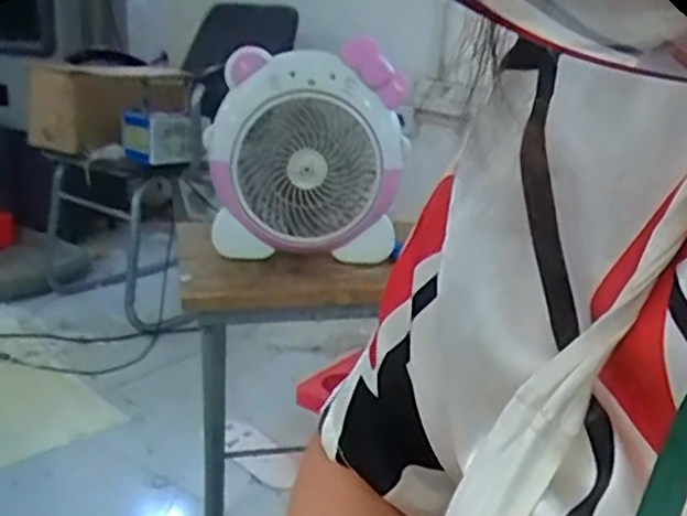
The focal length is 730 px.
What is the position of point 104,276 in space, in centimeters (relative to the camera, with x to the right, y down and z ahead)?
(-79.5, 6.0, 243.0)

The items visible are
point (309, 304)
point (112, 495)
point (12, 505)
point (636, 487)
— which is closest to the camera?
point (636, 487)

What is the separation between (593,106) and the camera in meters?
0.231

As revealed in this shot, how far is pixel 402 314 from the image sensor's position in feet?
1.123

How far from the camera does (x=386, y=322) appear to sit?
0.345 metres

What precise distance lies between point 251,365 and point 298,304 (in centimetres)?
69.4

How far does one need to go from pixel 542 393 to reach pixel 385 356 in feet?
0.392

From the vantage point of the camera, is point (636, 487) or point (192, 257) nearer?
point (636, 487)

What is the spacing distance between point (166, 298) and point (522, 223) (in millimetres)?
1803

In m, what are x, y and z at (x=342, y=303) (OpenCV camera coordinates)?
(-0.001, 0.057, 0.912)

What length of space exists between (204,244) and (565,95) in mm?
890

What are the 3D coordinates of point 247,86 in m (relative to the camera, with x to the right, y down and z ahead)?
(-0.126, -0.224, 0.958)

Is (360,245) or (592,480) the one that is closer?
(592,480)

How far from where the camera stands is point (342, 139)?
3.098 ft

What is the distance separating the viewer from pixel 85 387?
5.466 ft

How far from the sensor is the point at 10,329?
75.93 inches

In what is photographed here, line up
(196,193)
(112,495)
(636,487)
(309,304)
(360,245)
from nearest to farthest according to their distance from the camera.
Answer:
1. (636,487)
2. (309,304)
3. (360,245)
4. (112,495)
5. (196,193)

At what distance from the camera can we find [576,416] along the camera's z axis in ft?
0.720

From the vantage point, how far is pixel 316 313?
89.8 centimetres

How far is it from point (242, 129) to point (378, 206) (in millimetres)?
203

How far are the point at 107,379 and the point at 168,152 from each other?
67.6 cm

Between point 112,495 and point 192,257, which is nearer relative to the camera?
point 192,257

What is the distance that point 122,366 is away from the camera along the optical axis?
177.5cm
